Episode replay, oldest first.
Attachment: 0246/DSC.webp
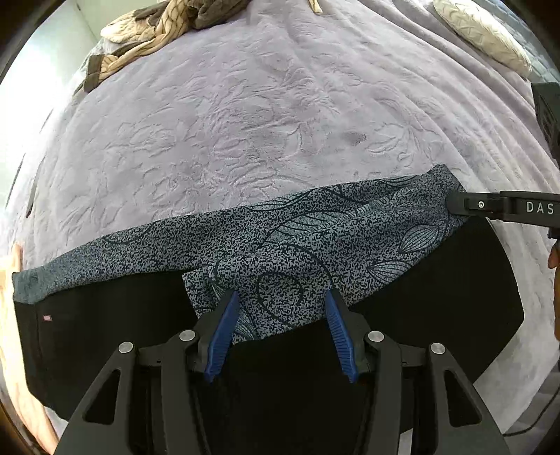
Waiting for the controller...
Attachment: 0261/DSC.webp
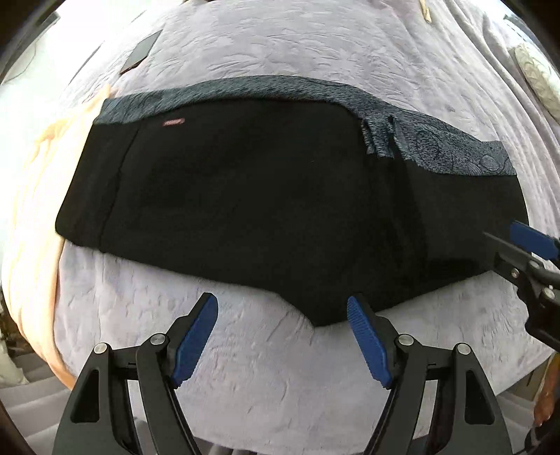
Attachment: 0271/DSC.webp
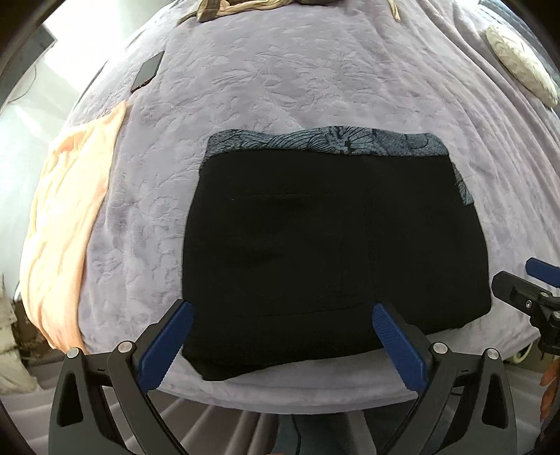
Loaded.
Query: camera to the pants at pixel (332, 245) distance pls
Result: 166 millimeters
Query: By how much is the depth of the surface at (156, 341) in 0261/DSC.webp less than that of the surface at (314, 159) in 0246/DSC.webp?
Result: 86 millimeters
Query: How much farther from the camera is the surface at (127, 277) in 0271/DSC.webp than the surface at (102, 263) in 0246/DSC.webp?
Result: 114 millimeters
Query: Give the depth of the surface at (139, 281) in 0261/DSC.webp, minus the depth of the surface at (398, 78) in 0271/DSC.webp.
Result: -98 millimeters
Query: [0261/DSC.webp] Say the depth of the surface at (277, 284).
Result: 172 millimeters
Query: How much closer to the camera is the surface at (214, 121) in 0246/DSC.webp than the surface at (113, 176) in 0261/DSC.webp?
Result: 29 millimeters
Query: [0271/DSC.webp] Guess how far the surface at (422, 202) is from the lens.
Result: 163 millimeters
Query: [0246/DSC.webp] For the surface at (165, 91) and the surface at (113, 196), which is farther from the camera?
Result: The surface at (165, 91)
